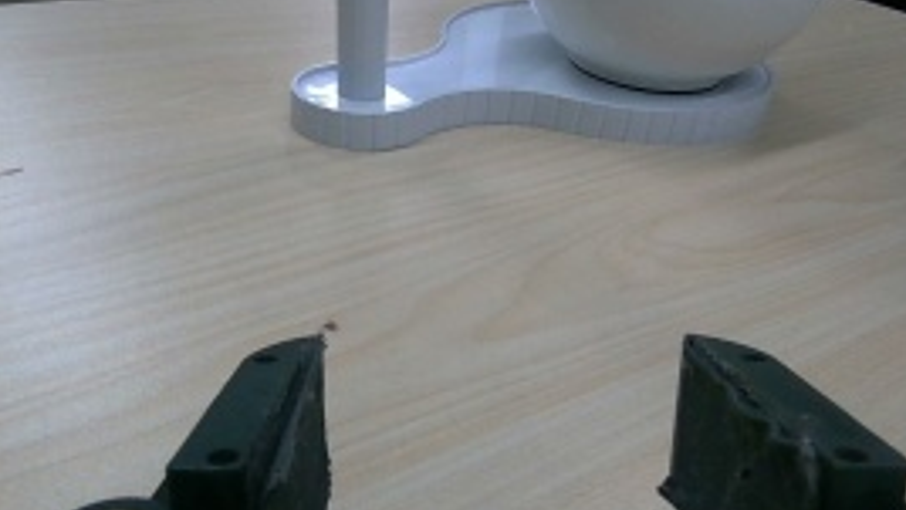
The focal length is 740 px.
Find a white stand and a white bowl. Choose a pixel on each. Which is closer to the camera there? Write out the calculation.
White stand: at (498, 75), depth ≈ 32.8 cm
White bowl: at (664, 25), depth ≈ 29.2 cm
Compare the depths: 29.2 < 32.8
Closer: white bowl
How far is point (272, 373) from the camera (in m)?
0.090
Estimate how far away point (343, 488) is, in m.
0.160
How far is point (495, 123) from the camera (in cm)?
32.2
